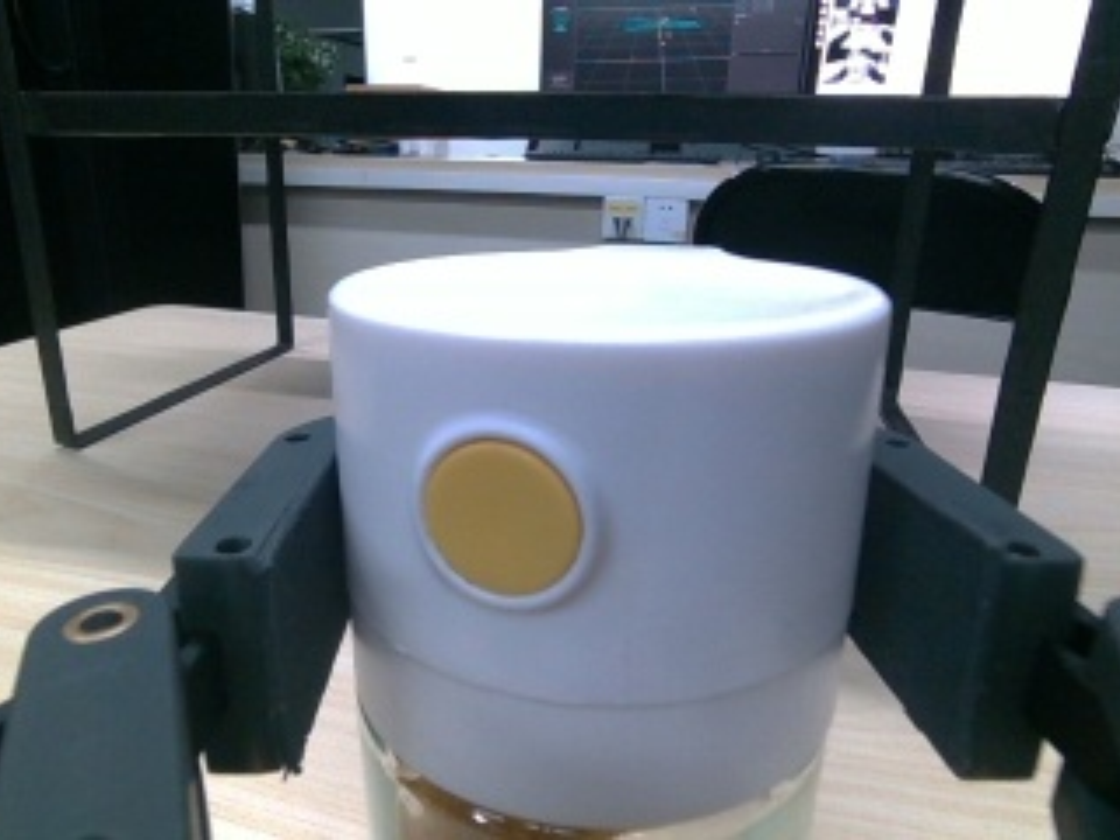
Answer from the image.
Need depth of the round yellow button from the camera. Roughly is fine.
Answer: 7 cm.
